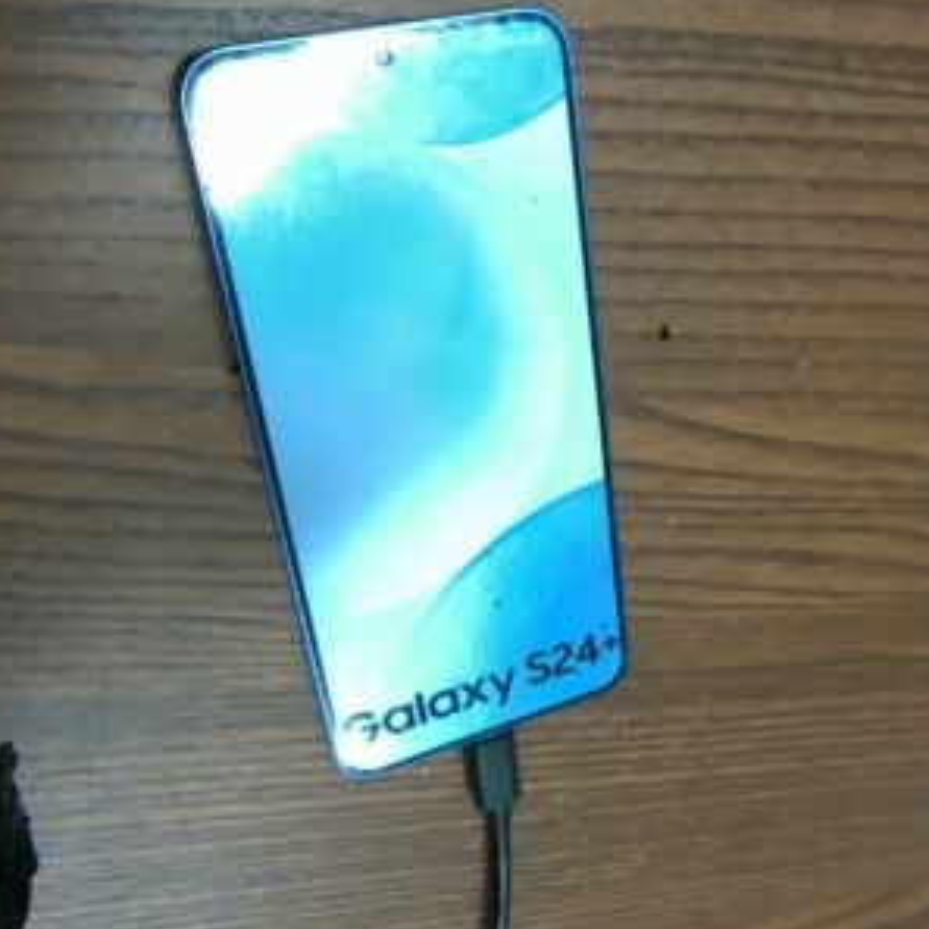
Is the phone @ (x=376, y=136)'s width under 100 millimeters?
yes
